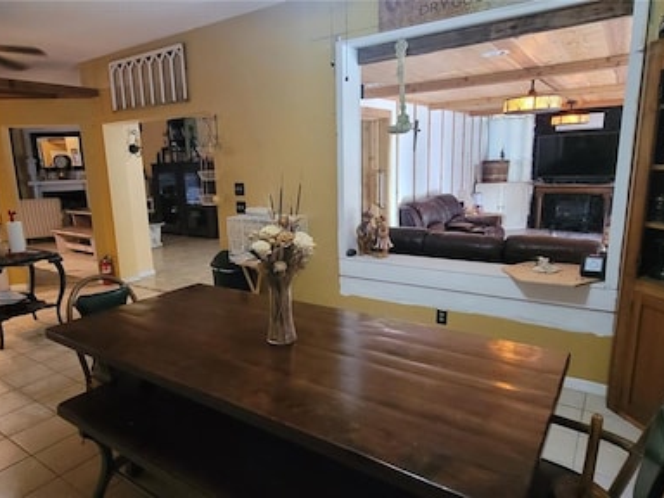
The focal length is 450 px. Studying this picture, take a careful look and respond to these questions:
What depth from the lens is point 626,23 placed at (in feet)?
11.8

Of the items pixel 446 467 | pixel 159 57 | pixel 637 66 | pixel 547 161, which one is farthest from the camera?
pixel 547 161

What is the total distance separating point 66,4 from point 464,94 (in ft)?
17.2

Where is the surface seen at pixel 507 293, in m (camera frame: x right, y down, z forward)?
(1.05, 0.27, 2.90)

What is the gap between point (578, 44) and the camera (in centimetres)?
409

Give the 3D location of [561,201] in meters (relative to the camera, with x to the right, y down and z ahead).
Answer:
(4.04, -0.85, 8.62)

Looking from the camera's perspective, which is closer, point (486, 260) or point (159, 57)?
point (486, 260)

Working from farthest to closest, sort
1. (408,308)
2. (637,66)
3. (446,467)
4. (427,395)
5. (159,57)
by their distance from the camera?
(159,57)
(408,308)
(637,66)
(427,395)
(446,467)

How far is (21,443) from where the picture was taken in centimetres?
223

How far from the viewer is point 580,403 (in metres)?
2.74

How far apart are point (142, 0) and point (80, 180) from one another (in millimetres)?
6434

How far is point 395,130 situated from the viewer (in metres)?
3.02

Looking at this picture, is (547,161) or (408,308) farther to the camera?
(547,161)

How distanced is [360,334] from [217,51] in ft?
9.66

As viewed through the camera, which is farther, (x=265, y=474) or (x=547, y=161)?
(x=547, y=161)

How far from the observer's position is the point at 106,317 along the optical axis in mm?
2002

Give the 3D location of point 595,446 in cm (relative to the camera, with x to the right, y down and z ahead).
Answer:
(69, 52, 128)

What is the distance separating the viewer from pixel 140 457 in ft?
5.00

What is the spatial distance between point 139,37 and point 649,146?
3855 mm

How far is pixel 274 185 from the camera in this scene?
144 inches

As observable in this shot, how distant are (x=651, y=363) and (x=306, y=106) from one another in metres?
2.55

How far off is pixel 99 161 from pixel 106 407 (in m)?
3.80

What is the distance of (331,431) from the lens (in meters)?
1.20
